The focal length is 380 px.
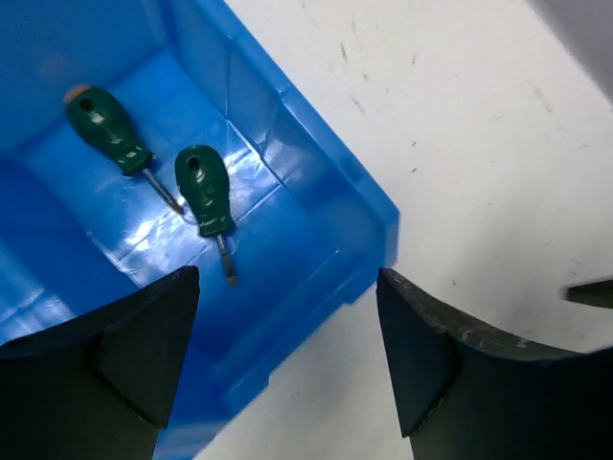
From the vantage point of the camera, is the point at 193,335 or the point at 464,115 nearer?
the point at 193,335

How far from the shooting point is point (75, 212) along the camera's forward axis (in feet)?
0.827

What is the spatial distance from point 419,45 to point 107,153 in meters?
0.253

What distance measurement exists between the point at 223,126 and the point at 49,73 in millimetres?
109

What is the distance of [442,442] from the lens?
0.081 metres

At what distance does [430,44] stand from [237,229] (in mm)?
219

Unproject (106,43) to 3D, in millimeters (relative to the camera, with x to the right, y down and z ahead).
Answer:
(-122, -121, 236)

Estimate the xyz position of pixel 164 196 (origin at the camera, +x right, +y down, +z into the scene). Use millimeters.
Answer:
(-93, -25, 259)

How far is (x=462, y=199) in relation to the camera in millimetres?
309

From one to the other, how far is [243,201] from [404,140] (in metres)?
0.138

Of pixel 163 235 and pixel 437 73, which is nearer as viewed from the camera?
pixel 163 235

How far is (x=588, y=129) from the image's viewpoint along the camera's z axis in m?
0.335

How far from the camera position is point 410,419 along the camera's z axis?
102mm

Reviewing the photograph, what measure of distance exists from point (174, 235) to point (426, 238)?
0.636 feet

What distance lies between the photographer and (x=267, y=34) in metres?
0.281

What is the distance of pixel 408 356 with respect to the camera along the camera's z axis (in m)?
0.105

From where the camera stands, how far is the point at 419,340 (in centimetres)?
9.5

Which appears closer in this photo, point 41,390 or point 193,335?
point 41,390

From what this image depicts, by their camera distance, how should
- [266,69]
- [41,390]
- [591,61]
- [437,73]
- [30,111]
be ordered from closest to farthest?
[41,390] < [266,69] < [30,111] < [437,73] < [591,61]

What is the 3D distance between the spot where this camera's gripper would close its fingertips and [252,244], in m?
0.129

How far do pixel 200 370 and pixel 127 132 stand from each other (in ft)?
0.534

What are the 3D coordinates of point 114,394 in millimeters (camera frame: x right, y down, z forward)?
(-42, 36, 84)

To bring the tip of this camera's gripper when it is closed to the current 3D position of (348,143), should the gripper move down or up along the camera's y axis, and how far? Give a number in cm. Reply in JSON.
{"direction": "up", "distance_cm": 8.7}

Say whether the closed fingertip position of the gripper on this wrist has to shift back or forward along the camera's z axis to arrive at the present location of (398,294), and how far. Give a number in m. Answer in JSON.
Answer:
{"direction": "back", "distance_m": 0.036}

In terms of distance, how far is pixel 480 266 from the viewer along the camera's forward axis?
0.310 m

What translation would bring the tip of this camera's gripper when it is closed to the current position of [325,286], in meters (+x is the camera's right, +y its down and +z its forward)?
(0.024, 0.020, 0.118)

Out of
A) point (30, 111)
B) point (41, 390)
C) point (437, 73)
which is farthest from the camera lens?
point (437, 73)
